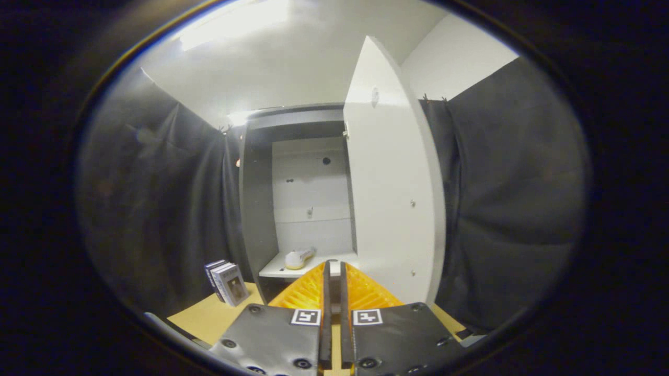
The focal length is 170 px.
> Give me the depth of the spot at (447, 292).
~74.8 centimetres.
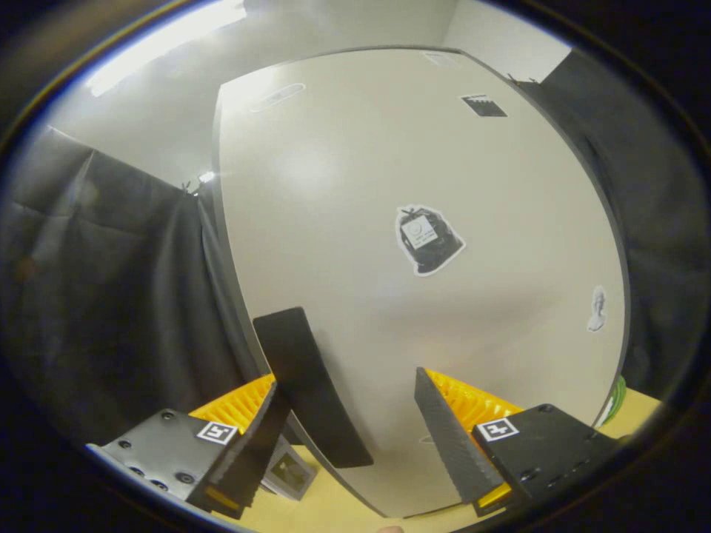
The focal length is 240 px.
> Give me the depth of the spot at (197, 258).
~72.3 centimetres.
